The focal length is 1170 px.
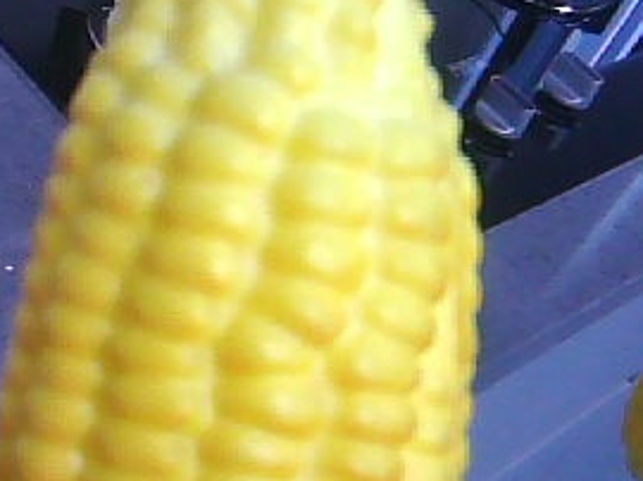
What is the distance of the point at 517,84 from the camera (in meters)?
0.985

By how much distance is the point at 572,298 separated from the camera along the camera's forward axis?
82.3cm

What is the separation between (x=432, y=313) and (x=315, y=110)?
2.0 centimetres

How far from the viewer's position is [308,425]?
89mm

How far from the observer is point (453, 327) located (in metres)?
0.099

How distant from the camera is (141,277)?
0.087 metres

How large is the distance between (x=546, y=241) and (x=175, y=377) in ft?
2.580

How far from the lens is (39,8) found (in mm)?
831

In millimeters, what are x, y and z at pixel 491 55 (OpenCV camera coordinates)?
(141, -155, 1012)

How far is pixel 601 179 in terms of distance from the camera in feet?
3.069

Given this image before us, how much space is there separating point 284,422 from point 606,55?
1.035 m

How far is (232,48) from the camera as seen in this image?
9.0 centimetres

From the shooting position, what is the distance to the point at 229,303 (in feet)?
0.286

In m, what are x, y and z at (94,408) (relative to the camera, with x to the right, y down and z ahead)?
(-0.017, 0.013, 0.088)

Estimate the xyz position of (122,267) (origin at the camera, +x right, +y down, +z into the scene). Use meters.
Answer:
(-0.015, 0.002, 0.088)

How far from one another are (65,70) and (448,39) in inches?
13.73
